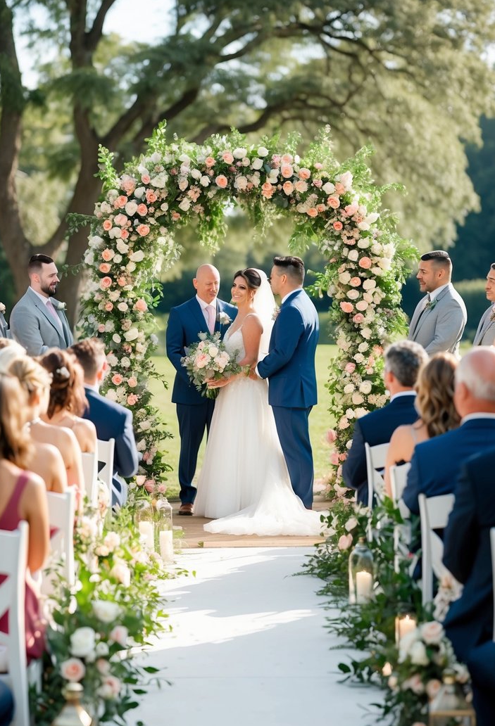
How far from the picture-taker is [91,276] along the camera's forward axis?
994 cm

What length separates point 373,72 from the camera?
21052mm

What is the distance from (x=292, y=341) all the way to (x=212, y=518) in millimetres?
1837

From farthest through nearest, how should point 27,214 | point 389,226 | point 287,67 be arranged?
point 27,214 → point 287,67 → point 389,226

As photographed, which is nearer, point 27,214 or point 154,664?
point 154,664

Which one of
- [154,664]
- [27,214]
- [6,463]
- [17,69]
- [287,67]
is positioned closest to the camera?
[6,463]

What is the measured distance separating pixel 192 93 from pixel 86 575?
16.9 m

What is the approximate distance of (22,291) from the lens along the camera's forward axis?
65.9 ft

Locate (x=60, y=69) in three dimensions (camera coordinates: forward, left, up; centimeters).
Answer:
(2658, 458, 717)

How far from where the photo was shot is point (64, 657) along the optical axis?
393cm

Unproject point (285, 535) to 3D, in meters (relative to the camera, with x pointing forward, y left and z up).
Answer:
(9.14, -0.32, -1.45)

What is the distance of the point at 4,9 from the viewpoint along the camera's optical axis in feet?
62.3

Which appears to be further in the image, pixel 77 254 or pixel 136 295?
pixel 77 254

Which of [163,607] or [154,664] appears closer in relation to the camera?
[154,664]

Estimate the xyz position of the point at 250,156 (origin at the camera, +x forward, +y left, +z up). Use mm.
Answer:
(9570, -25, 1817)

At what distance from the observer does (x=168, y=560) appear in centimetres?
790

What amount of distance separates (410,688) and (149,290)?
6.50 m

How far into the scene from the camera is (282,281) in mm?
9522

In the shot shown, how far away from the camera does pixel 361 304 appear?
943 cm

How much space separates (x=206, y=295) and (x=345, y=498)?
2.50 metres

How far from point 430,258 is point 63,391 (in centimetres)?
428

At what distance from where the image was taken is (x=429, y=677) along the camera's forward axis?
392 cm

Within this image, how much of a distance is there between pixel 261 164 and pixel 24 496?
6.22 metres
